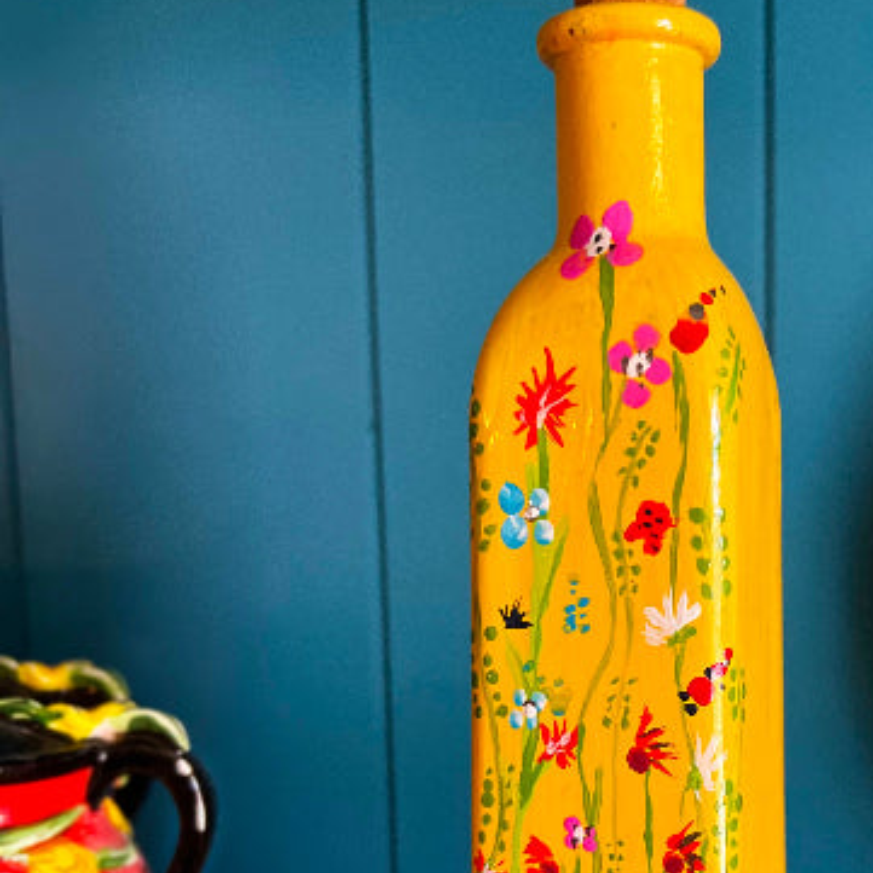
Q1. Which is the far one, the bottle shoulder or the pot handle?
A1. Of the two, the bottle shoulder and the pot handle, the farther is the pot handle.

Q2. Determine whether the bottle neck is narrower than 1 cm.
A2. No

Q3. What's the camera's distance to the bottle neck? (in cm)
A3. Relative to the camera, the bottle neck sits at a depth of 46.5 cm.

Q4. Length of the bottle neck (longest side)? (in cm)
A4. The estimated length of the bottle neck is 4.7 cm.

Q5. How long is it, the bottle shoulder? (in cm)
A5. The object referred to as the bottle shoulder is roughly 5.2 cm long.

